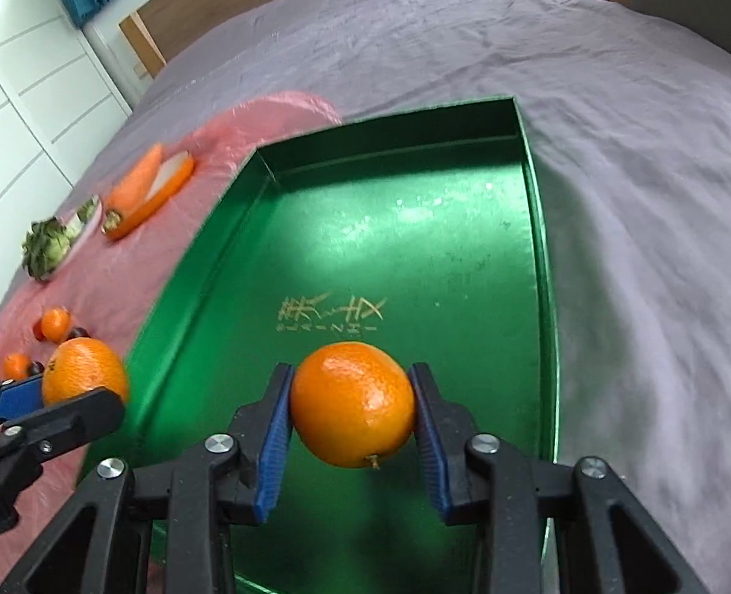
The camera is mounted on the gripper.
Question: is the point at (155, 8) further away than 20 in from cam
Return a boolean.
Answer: True

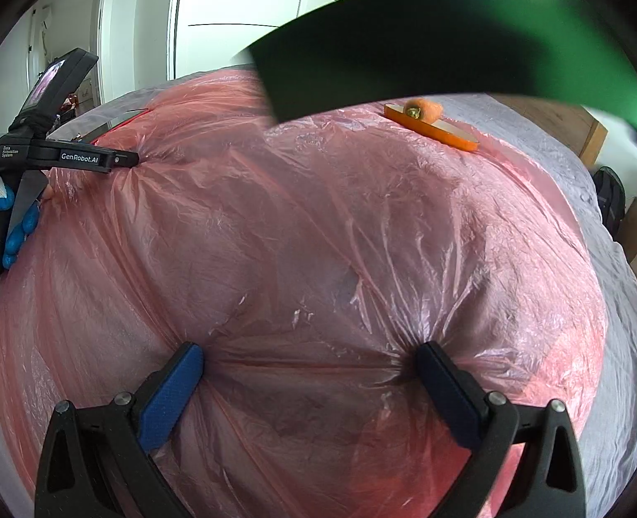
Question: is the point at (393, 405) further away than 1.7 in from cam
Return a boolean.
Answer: True

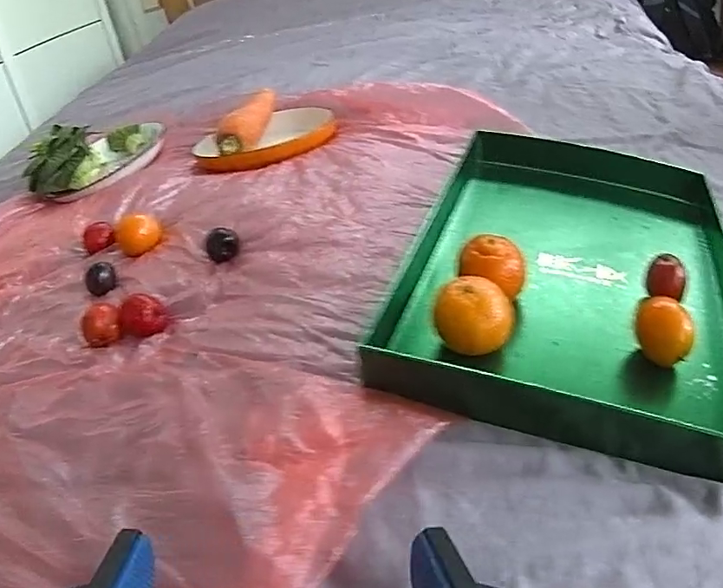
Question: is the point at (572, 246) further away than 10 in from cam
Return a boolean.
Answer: True

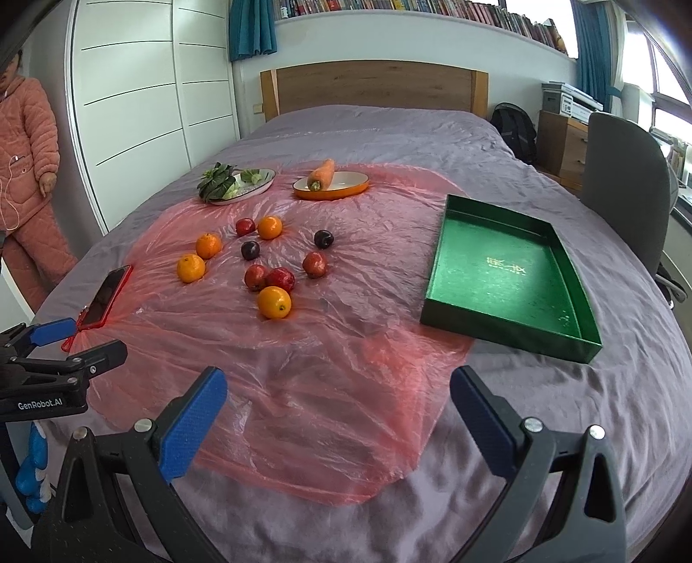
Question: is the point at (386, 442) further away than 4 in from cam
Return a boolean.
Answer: True

